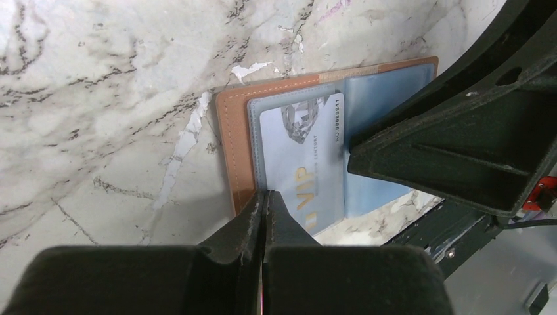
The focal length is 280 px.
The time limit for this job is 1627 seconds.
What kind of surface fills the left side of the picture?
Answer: It is a white surface with grey, marble-like veins.
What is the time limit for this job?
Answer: 1627 seconds
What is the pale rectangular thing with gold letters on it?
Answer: It is a card, with VIP printed on it in gold.
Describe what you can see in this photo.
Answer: An open tan wallet or card holder with clear plastic sleeves lies on a marbled surface, with a pale card marked VIP inside it. Black gripper parts reach in from the bottom and the right. Part of a dark device with some red on it shows at the right edge.
What's the as-the-crow-flies distance from the point at x=299, y=163 to point x=412, y=158 (cm)? A rough figure will do. Leave out the unit.
Answer: 6
